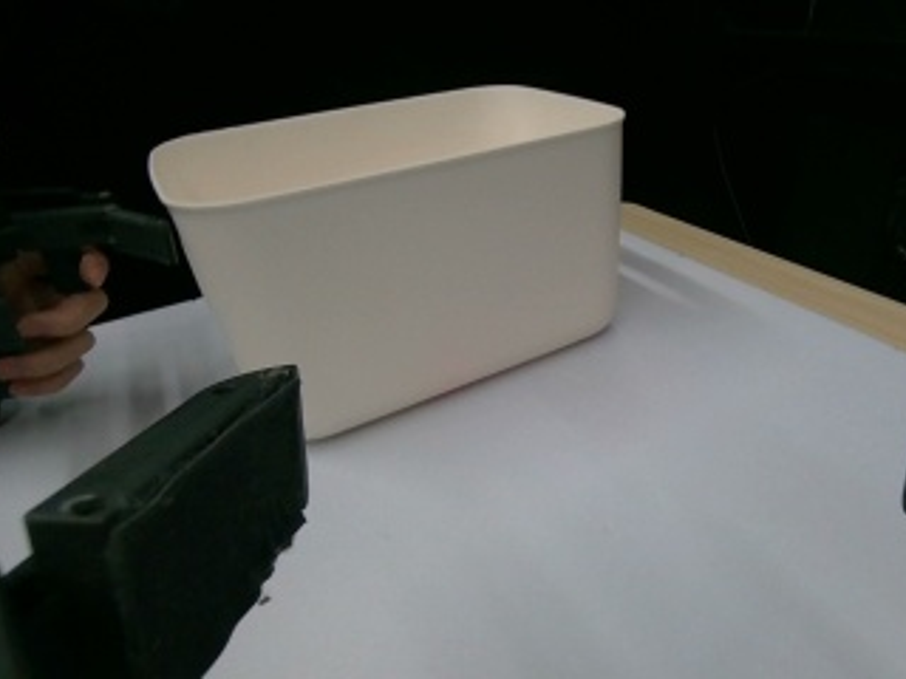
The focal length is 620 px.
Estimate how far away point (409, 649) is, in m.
0.242
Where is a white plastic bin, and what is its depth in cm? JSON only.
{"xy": [400, 224], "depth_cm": 31.0}
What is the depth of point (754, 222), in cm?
137.7
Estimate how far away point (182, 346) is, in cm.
46.7
